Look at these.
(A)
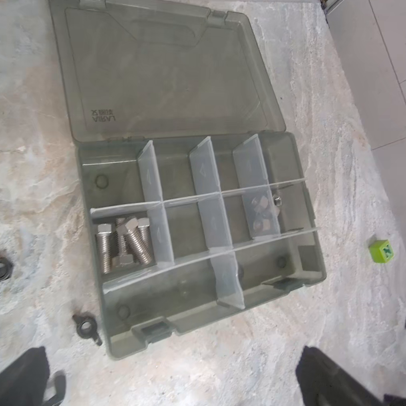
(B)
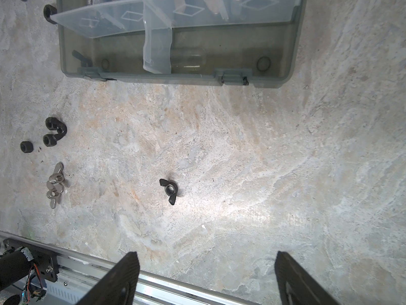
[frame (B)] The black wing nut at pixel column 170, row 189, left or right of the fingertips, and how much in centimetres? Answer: 5.4 cm to the left
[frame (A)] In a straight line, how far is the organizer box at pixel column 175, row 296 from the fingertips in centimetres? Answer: approximately 24.1 cm
